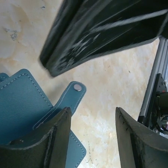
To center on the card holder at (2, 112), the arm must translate left.
